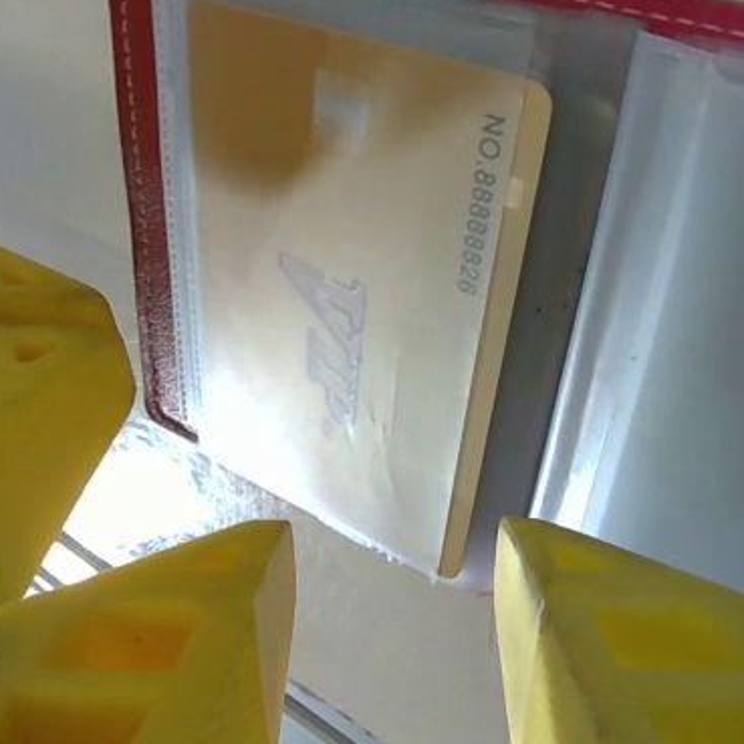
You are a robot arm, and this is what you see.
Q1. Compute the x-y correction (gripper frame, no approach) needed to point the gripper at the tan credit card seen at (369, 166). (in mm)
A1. left 4 millimeters and up 39 millimeters

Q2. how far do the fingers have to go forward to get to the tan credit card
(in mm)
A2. about 29 millimeters

